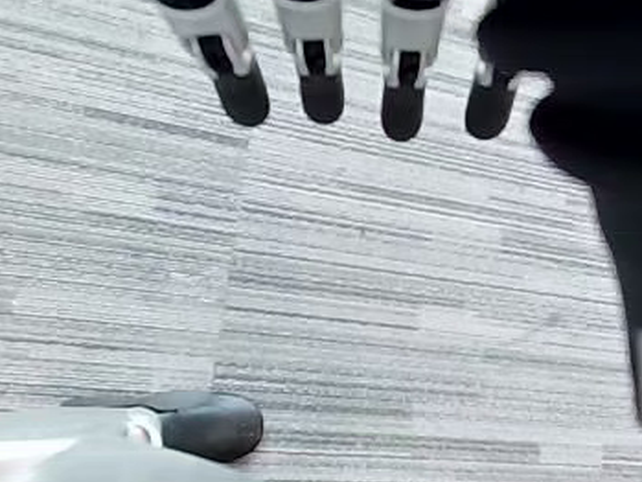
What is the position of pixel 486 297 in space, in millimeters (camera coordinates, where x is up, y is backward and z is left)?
(-70, -666, -204)

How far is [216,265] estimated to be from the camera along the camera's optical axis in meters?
0.606

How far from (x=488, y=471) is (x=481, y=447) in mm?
28

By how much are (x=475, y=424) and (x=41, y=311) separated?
47.4 cm

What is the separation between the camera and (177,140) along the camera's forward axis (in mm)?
618

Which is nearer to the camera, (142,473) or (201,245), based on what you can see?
(142,473)

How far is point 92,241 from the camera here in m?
0.588

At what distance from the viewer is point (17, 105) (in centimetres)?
59.5

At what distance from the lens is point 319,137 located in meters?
0.654

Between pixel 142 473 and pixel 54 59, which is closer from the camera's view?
pixel 142 473

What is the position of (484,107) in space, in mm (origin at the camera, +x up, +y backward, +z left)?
(51, -203, -62)

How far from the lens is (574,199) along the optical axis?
28.32 inches

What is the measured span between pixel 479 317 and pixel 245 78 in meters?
0.584

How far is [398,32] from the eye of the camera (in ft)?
0.544

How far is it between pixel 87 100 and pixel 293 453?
0.424 meters

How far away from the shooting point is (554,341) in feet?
2.218

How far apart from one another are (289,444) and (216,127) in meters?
0.350

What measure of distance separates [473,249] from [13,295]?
1.606 ft

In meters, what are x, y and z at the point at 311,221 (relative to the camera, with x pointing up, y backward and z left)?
(0.022, -0.636, 0.010)

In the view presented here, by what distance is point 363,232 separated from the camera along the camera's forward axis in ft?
2.121
